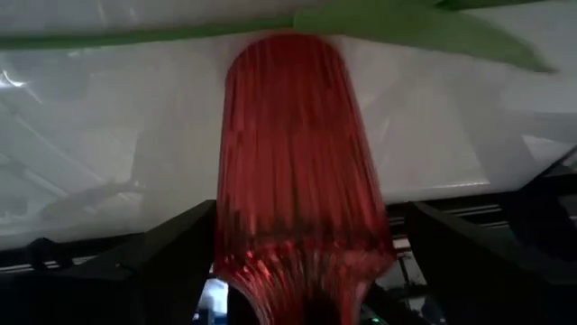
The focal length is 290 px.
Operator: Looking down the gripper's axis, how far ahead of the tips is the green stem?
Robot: 27 millimeters
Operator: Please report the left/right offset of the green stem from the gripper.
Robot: left: 67 millimeters
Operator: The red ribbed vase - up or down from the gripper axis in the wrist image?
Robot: up
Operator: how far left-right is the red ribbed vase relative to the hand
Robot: left: 9 millimeters
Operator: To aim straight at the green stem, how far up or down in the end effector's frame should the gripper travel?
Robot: up: 64 millimeters
